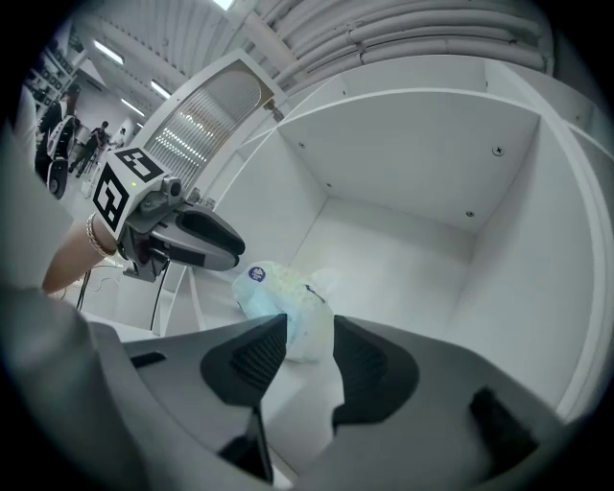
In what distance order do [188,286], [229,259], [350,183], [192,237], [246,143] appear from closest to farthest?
1. [192,237]
2. [229,259]
3. [188,286]
4. [350,183]
5. [246,143]

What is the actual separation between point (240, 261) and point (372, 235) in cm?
30.5

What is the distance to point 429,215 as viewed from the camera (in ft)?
0.805

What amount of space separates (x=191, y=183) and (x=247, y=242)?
12.90 inches

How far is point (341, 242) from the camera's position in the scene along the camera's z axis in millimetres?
357

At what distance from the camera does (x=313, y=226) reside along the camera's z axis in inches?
16.78

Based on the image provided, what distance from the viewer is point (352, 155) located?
23.3 cm

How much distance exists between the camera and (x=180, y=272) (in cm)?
42.1

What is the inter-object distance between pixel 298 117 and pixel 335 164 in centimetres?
11.8

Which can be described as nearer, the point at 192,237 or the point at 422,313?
the point at 192,237

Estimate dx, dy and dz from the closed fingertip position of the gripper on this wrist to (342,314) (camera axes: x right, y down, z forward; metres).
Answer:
(0.076, 0.095, 0.182)

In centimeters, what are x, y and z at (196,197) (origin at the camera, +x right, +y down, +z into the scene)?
(-38.1, -16.1, 40.2)

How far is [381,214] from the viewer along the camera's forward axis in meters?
0.322

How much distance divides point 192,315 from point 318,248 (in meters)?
0.350

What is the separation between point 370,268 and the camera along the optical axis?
29.4 centimetres

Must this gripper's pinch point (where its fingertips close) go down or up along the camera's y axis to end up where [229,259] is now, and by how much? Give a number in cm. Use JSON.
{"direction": "up", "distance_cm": 3.6}

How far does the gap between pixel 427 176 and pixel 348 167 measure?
0.483 feet

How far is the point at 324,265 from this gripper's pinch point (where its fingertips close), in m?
0.256

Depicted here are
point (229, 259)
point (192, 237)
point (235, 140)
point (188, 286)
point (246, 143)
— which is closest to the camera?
point (192, 237)

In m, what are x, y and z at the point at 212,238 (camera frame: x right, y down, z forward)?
(-0.136, -0.009, 0.181)

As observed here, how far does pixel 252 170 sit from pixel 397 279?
35.6 cm

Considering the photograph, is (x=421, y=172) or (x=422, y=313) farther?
(x=422, y=313)

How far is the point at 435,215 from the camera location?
234 mm

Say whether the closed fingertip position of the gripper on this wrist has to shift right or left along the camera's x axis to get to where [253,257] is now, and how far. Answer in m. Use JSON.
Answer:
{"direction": "left", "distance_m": 0.124}

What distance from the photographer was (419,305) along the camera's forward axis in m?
0.216

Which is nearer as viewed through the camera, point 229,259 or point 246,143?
point 229,259

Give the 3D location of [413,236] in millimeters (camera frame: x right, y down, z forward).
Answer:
(216, -18, 264)
